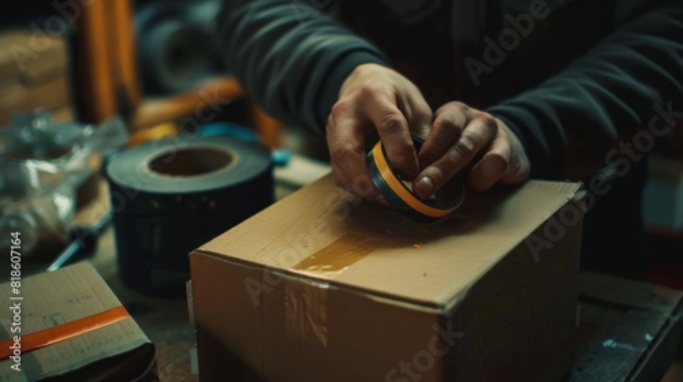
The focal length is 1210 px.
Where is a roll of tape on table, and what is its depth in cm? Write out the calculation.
Location: (180, 203)
Edges: (116, 258), (258, 142)
Size in pixels = √((258 − 116)² + (258 − 142)²) = 183 px
Physical size ≈ 18.6 cm
Distance from the camera = focal length × physical size / size in pixels = 1210 × 18.6 / 183 = 123.0 cm
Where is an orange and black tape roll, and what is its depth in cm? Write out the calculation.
Location: (406, 193)
Edges: (368, 164), (452, 210)
Size in pixels = √((452 − 368)² + (210 − 164)²) = 96 px
Physical size ≈ 8.4 cm
Distance from the camera = focal length × physical size / size in pixels = 1210 × 8.4 / 96 = 105.9 cm
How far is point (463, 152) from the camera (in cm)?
107.8
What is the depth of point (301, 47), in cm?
135.1
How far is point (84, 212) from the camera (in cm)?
146.7
